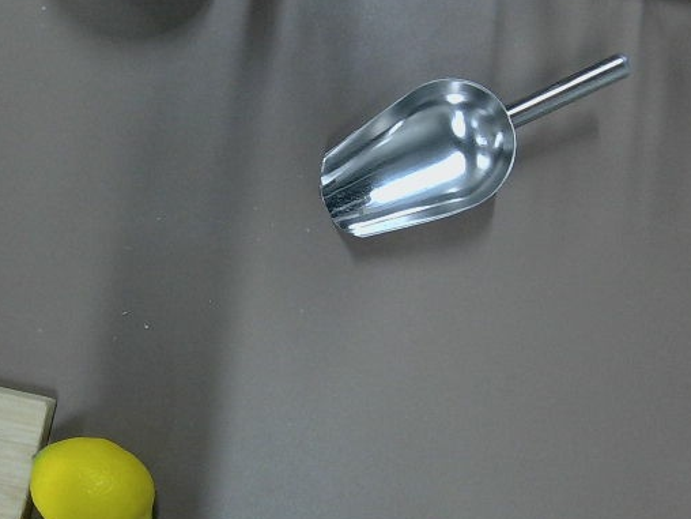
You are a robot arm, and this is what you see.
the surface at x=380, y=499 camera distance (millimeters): 479
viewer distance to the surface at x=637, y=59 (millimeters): 520
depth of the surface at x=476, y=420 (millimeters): 489
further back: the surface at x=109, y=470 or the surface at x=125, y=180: surface at x=125, y=180
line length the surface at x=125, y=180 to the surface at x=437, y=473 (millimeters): 331
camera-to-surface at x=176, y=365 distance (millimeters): 479
